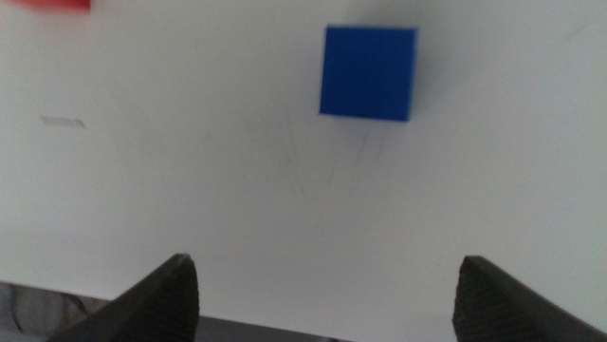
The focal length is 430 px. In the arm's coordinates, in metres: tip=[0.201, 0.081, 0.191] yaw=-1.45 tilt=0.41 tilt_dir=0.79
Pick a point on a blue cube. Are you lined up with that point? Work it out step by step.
Blue cube: pixel (370, 52)
Spot straight below the gripper: (384, 205)
Error right in the image ≈ -0.004 m
Error up in the image ≈ 0.093 m
Image right, in the arm's axes = (cos(yaw), sin(yaw)) = (cos(-1.45), sin(-1.45)) = (0.121, -0.993)
Image up, in the arm's axes = (-sin(yaw), cos(yaw)) = (0.993, 0.121)
Move = error right * image right + error up * image up = -0.004 * (0.121, -0.993) + 0.093 * (0.993, 0.121) = (0.092, 0.015) m
New position = tip + move = (0.201, 0.081) + (0.092, 0.015) = (0.293, 0.096) m
Length of the move = sqrt(0.092^2 + 0.015^2) = 0.093 m
Lined up (within 0.02 m)? 0.093 >= 0.02, so no
